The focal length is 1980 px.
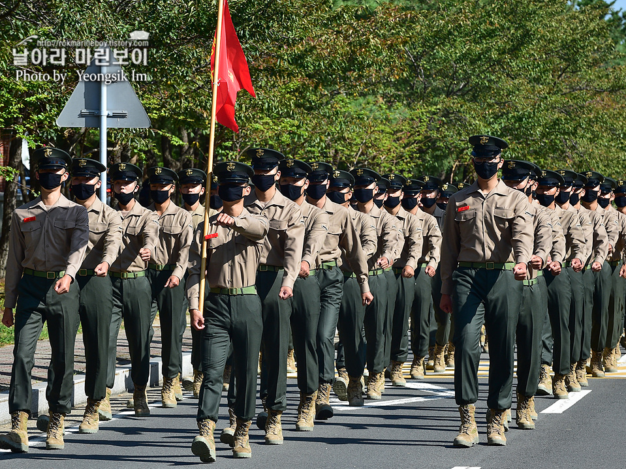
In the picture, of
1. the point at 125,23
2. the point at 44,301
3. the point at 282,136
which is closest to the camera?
the point at 44,301

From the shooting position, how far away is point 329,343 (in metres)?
18.2

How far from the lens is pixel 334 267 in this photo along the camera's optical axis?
18.8 meters

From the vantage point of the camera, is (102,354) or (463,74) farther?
(463,74)

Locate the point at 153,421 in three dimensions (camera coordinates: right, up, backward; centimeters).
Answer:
(-144, -168, -1788)

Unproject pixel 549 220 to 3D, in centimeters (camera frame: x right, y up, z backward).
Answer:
(201, 12, -1684)

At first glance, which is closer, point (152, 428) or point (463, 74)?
point (152, 428)

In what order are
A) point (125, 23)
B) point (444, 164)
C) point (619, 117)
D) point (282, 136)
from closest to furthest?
point (125, 23) → point (282, 136) → point (444, 164) → point (619, 117)

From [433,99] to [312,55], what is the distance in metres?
19.6

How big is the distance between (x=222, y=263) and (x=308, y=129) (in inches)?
929

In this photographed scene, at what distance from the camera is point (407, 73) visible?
49148 mm

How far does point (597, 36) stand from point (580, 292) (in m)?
49.6

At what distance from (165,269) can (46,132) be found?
31.3 ft

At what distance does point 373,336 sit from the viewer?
20.7 meters

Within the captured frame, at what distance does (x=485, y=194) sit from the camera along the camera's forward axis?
16.0 m

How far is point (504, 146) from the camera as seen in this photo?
15.8 metres

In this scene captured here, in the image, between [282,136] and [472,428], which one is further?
[282,136]

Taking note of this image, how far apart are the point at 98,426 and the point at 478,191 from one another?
3.87 metres

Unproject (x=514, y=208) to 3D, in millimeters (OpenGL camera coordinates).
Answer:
(1608, 208, -15791)

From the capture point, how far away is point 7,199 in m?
43.3

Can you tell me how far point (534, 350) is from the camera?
651 inches

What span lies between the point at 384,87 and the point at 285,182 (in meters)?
34.2

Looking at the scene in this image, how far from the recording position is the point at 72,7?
2551cm
